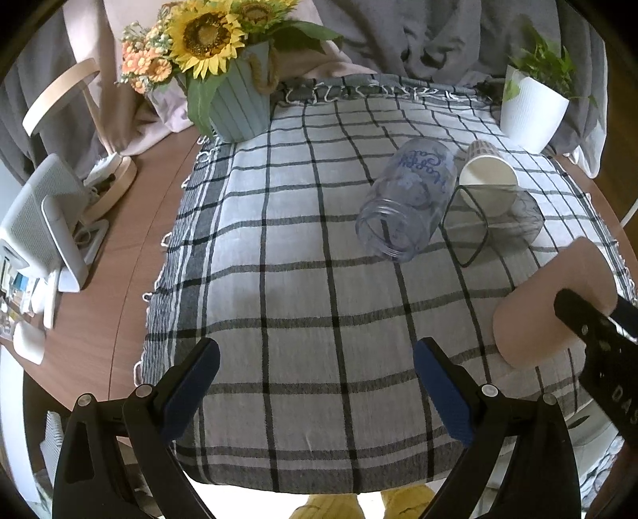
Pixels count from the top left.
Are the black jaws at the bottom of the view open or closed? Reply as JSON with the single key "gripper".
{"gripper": "open"}
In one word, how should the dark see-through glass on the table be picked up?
Gently
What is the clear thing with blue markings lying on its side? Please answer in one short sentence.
It is a clear jar or drinking glass with blue markings.
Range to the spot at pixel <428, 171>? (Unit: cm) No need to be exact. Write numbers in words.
Eighteen centimetres
